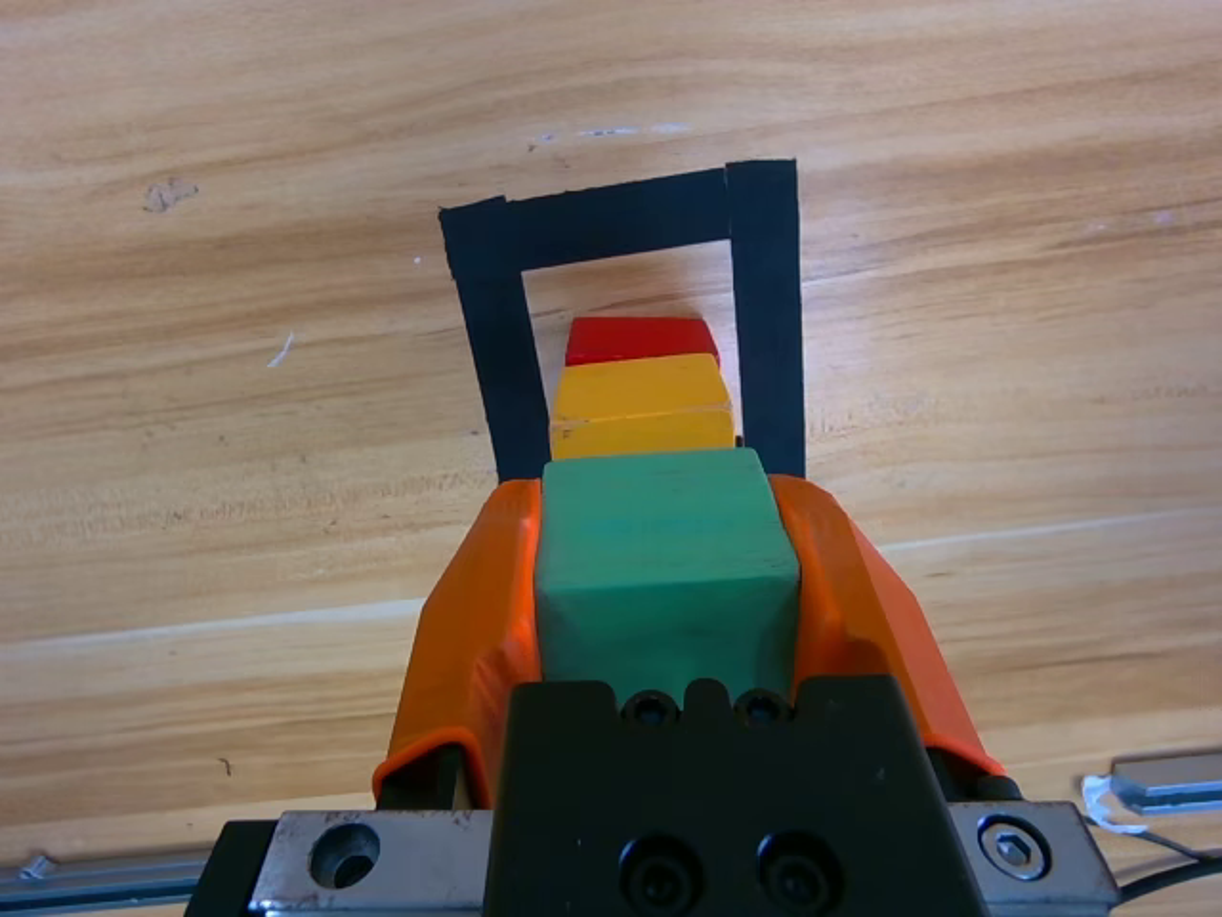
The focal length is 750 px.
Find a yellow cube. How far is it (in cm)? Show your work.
Position in the image: (659, 402)
Edge pixels: (554, 411), (727, 399)
Apparent span = √((727 - 554)² + (411 - 399)²) = 173 px
Real span ≈ 3.5 cm
Distance from the camera = focal length · real span / apparent span = 750 · 3.5 / 173 = 15.2 cm
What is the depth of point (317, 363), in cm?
23.5
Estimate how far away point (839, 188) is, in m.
0.212
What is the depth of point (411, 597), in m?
0.270
